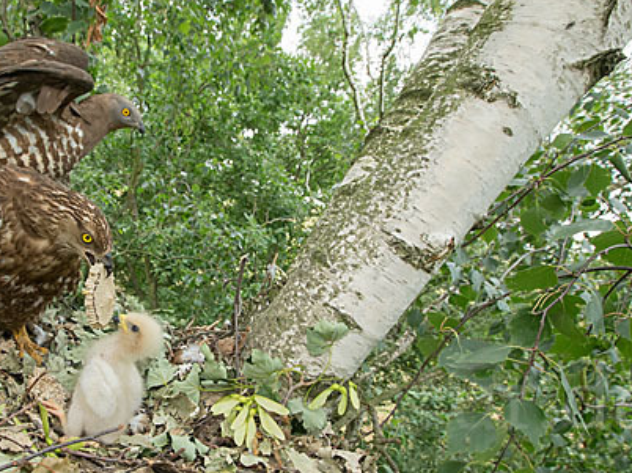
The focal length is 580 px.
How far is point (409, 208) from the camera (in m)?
0.65
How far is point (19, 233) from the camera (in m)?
0.84
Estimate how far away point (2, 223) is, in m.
0.84
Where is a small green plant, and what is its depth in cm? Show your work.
Location: (249, 417)
Endpoints: (211, 409), (285, 434)
Span in pixels = √((285 − 211)² + (434 − 409)²) = 78 px
Actual span ≈ 8.0 cm
Distance from the camera = focal length × actual span / span in pixels = 580 × 8.0 / 78 = 59.5 cm
